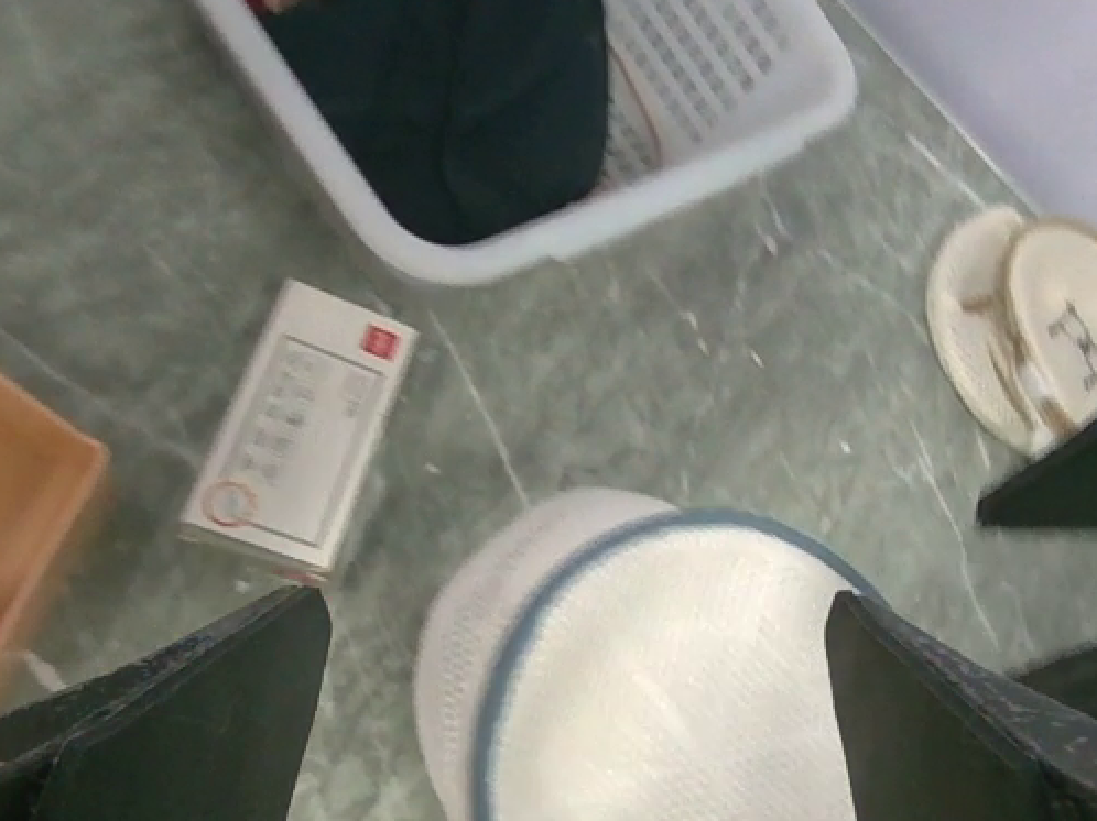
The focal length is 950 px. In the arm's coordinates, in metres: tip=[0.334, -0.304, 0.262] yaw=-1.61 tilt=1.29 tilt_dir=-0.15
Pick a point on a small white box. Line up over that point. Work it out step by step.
Small white box: pixel (274, 500)
Spot straight below the gripper: (364, 762)
Offset right in the image ≈ -0.047 m
Offset up in the image ≈ 0.088 m
Image right, in the arm's axes = (cos(yaw), sin(yaw)) = (cos(-1.61), sin(-1.61)) = (-0.039, -0.999)
Image up, in the arm's axes = (-sin(yaw), cos(yaw)) = (0.999, -0.039)
Move = offset right × image right + offset up × image up = -0.047 × (-0.039, -0.999) + 0.088 × (0.999, -0.039) = (0.090, 0.044) m
Target = tip + move = (0.334, -0.304) + (0.090, 0.044) = (0.424, -0.260) m
Length of the move = √(0.090² + 0.044²) = 0.100 m
Lined up already (within 0.02 m)? 0.100 ≥ 0.02, so no
